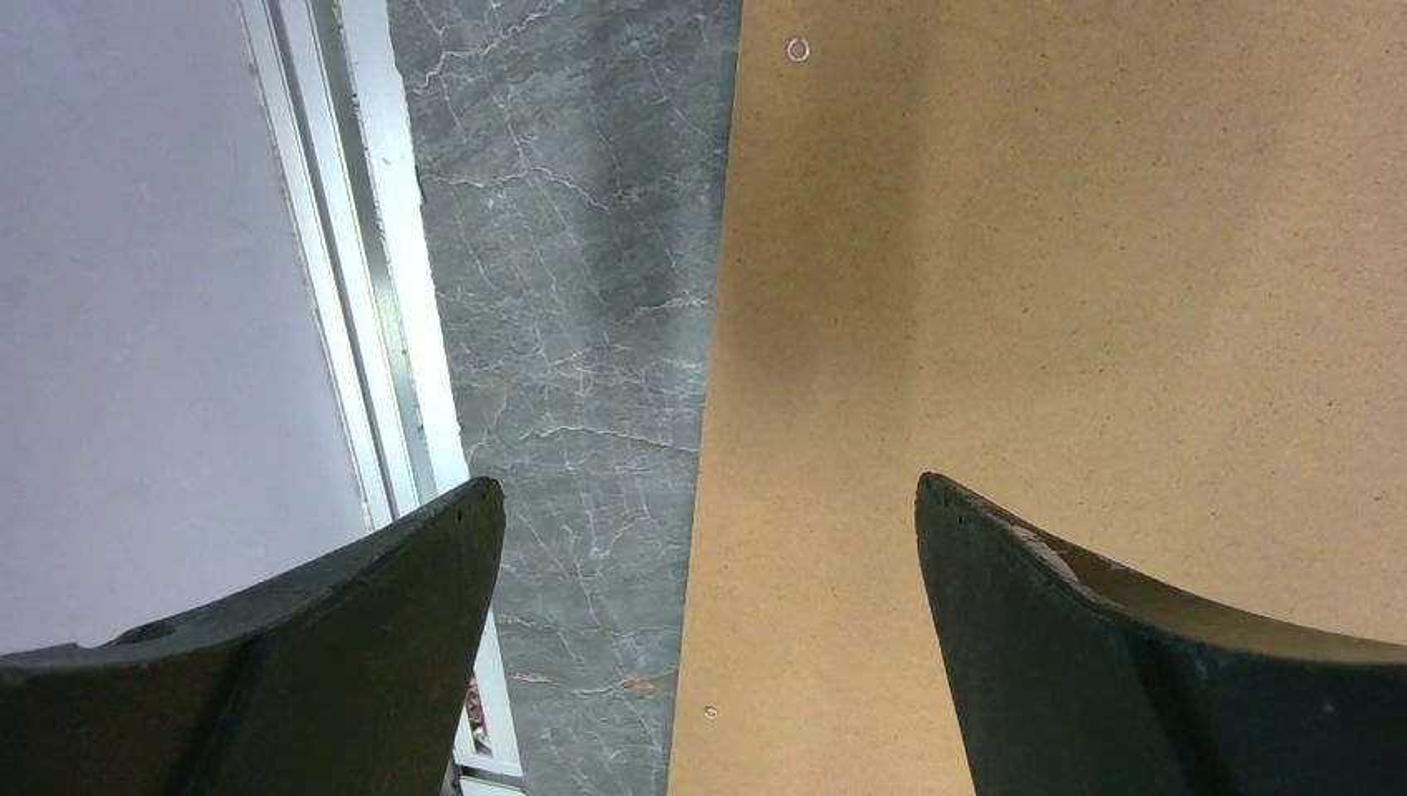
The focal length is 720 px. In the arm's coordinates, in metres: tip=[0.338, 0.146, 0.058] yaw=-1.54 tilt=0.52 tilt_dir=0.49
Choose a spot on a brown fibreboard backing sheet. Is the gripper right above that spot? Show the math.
Brown fibreboard backing sheet: at (1062, 281)
Going straight down, the gripper lands at: (748, 402)
Error right in the image ≈ 0.070 m
Error up in the image ≈ 0.037 m
Image right, in the arm's axes = (cos(yaw), sin(yaw)) = (cos(-1.54), sin(-1.54)) = (0.031, -1.000)
Image up, in the arm's axes = (-sin(yaw), cos(yaw)) = (1.000, 0.031)
Move = error right × image right + error up × image up = 0.070 × (0.031, -1.000) + 0.037 × (1.000, 0.031) = (0.039, -0.069) m
Target = tip + move = (0.338, 0.146) + (0.039, -0.069) = (0.377, 0.077) m
Distance to move = √(0.039² + (-0.069)²) = 0.079 m
Lined up (within 0.02 m)? 0.079 ≥ 0.02, so no
